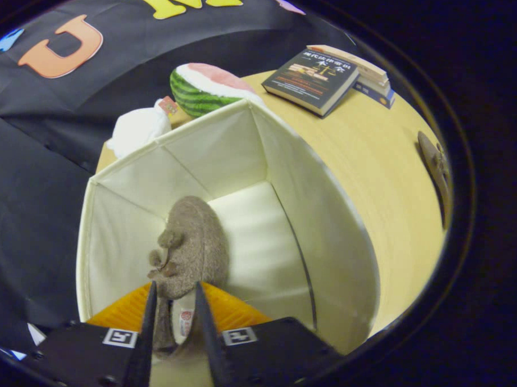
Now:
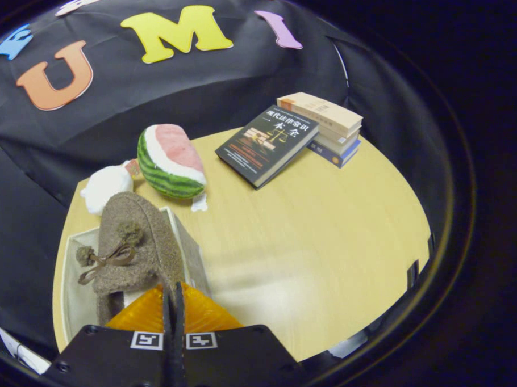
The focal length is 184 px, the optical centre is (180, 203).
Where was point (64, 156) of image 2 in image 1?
[84, 119]
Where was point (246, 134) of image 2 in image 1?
[291, 69]
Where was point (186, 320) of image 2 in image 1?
on the gripper
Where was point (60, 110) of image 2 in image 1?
[73, 74]
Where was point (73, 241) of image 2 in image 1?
[97, 185]
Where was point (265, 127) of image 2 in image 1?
[308, 64]
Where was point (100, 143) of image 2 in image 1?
[123, 98]
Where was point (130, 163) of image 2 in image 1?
[164, 101]
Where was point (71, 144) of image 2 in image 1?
[91, 104]
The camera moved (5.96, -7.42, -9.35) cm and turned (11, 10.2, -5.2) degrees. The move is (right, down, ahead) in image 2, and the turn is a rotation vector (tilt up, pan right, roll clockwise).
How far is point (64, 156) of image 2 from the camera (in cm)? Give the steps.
In image 1: (84, 119)
Lens distortion: too large to triangulate
Depth ≈ 67.7 cm
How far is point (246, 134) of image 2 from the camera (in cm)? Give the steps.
In image 1: (291, 69)
Lens distortion: too large to triangulate
Depth ≈ 45.8 cm
